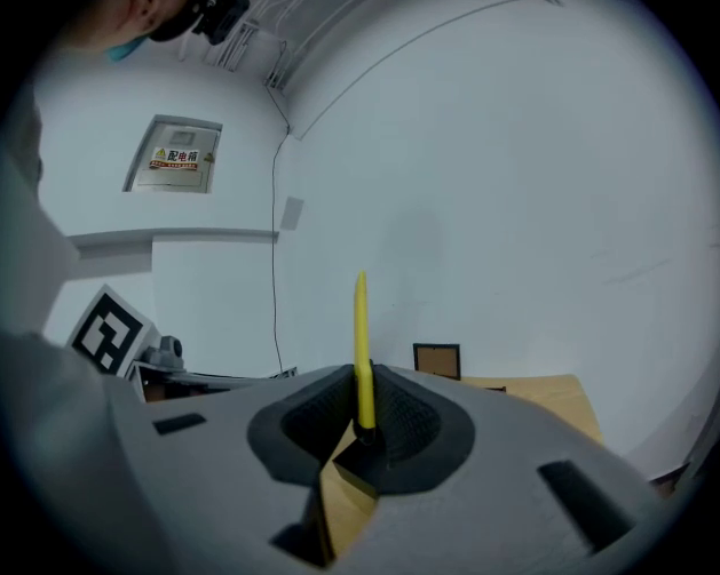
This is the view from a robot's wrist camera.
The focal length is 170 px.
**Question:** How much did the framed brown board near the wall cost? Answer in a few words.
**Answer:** Can't tell from the photo.

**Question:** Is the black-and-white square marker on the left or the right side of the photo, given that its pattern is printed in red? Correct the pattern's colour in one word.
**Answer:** Black

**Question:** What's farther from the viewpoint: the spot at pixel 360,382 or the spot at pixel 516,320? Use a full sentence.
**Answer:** Ranking the spot at pixel 360,382 and the spot at pixel 516,320 by depth, the farther comes out as the spot at pixel 516,320.

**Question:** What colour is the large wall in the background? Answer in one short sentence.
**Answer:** The wall is white.

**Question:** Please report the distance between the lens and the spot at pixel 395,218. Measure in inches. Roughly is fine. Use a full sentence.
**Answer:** The distance from the camera to the spot at pixel 395,218 comes out to 22 in.

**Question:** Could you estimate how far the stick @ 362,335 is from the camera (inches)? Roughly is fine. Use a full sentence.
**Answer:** The distance from the camera to the stick @ 362,335 comes out to 4 in.

